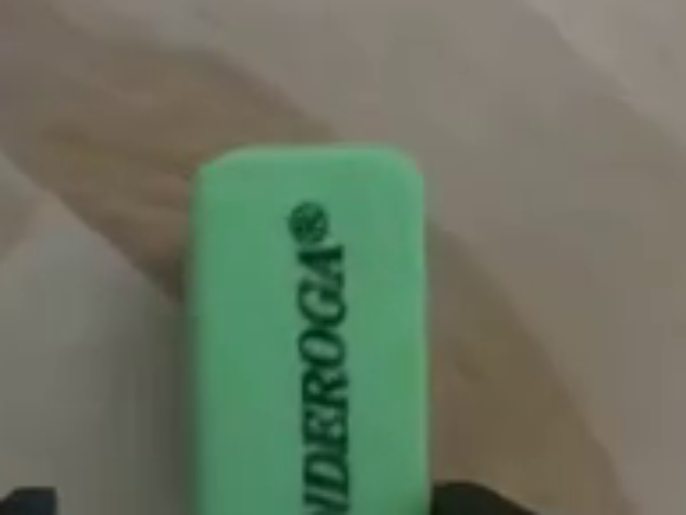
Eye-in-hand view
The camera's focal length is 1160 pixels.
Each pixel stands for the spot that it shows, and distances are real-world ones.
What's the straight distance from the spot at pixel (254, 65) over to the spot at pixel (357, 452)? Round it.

about 4 centimetres

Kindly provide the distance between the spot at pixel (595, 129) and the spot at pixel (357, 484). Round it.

about 4 centimetres

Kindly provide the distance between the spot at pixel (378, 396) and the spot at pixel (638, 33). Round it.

about 4 centimetres

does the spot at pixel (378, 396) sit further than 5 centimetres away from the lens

yes

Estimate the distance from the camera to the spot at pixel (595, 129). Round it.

about 12 centimetres

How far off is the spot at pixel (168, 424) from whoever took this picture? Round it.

about 11 centimetres

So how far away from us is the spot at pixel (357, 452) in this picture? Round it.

about 10 centimetres

